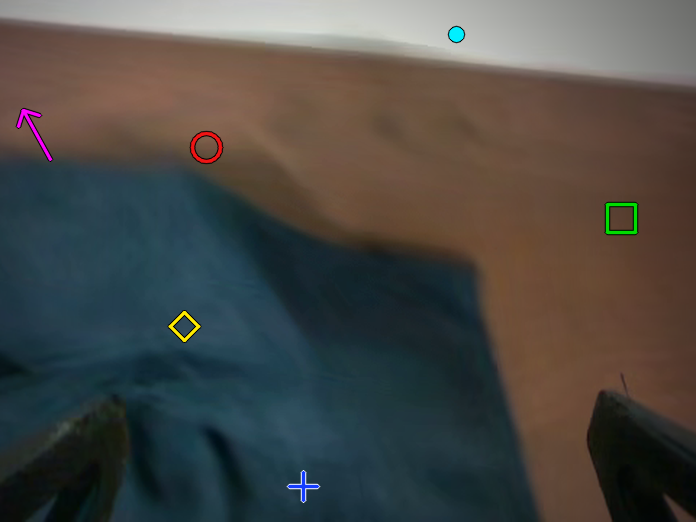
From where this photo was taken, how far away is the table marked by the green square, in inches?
Relative to the camera, the table marked by the green square sits at a depth of 17.1 in.
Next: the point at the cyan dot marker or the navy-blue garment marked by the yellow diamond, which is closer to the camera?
Of the point at the cyan dot marker and the navy-blue garment marked by the yellow diamond, the one in front from the camera's view is the navy-blue garment marked by the yellow diamond.
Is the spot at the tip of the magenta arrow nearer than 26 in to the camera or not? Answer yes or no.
Yes
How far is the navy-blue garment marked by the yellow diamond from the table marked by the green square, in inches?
The segment joining the navy-blue garment marked by the yellow diamond and the table marked by the green square has a length of 15.6 in.
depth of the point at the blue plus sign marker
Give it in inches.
The point at the blue plus sign marker is at a depth of 12.9 in.
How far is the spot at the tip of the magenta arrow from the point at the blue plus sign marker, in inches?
The vector from the spot at the tip of the magenta arrow to the point at the blue plus sign marker has a length of 14.4 in.
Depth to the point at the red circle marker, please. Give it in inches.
The range from the camera to the point at the red circle marker is 15.5 in.
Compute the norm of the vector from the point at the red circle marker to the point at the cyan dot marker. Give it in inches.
The distance separating the point at the red circle marker and the point at the cyan dot marker is roughly 9.7 in.
